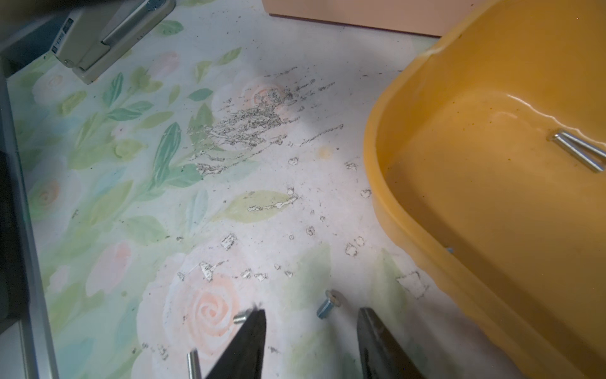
### If the end effector travels 100 mm straight along where it's pointed, does it stop short of the stapler located at <102, 29>?
yes

### tcp to the shallow yellow-orange plastic storage tub located at <478, 188> along the approach axis, how far
71 mm

### Is the small silvery screw located at <331, 302> still farther away than 16 mm along the line the tool tip is pointing?
yes

### The stapler located at <102, 29> sideways from the fingers: how far?
244 mm to the left

### What's the horizontal offset of the shallow yellow-orange plastic storage tub located at <478, 188> from the tool tip in this view?
117 mm to the right

